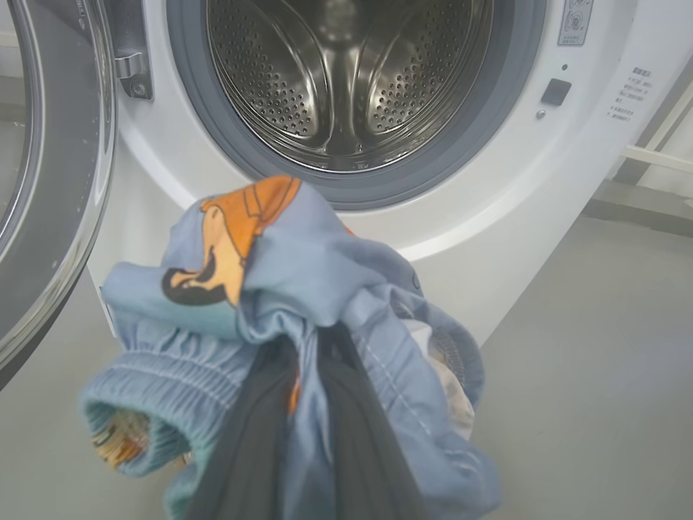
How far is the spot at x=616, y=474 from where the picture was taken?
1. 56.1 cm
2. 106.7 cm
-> 1.
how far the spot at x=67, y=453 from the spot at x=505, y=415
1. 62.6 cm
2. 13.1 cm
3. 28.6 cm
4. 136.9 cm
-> 1.
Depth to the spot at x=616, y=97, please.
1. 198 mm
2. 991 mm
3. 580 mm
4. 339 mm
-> 4.
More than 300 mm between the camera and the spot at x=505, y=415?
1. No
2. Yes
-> 2.
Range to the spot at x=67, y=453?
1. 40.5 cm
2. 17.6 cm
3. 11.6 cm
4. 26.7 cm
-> 1.
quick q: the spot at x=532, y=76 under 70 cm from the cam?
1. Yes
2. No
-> 1.
